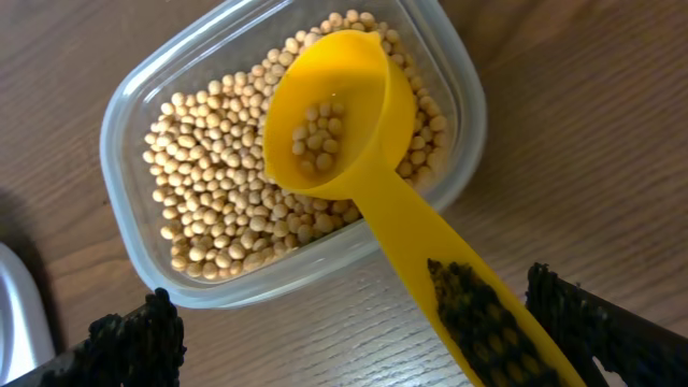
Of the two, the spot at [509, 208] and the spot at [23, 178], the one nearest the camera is the spot at [509, 208].
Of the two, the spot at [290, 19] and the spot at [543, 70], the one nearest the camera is the spot at [290, 19].
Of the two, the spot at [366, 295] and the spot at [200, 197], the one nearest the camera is the spot at [200, 197].
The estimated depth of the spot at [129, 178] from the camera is 16 cm.
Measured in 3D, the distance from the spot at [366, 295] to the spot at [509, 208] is 9 cm.
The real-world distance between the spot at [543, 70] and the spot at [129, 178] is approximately 21 cm.
